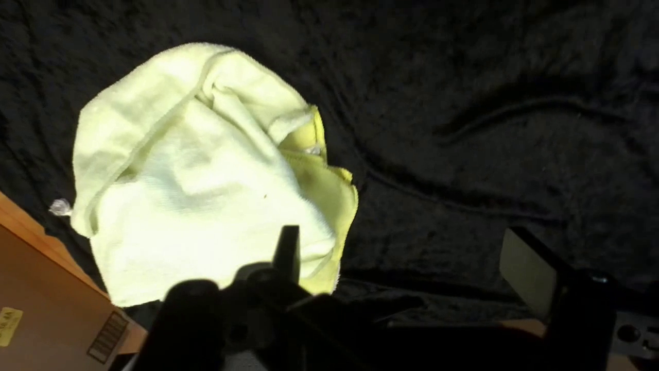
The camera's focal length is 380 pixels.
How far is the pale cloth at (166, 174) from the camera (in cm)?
32.9
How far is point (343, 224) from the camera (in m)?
0.40
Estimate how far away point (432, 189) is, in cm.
40.1
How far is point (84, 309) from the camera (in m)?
0.61
